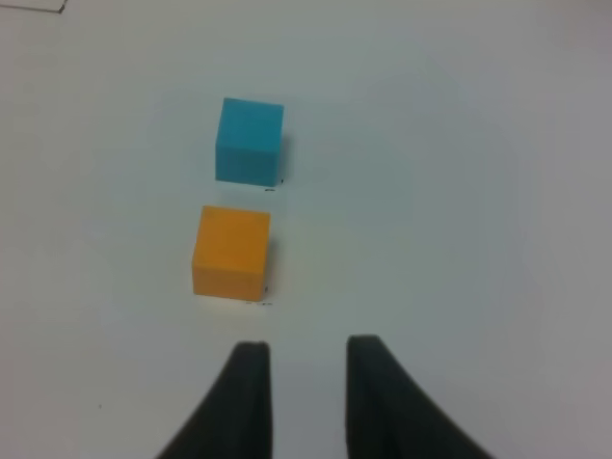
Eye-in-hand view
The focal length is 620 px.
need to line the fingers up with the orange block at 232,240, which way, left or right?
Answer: Left
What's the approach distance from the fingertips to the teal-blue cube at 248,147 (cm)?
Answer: 27.9 cm
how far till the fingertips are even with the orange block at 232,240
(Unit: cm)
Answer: 22.3 cm
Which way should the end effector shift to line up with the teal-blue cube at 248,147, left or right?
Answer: Left
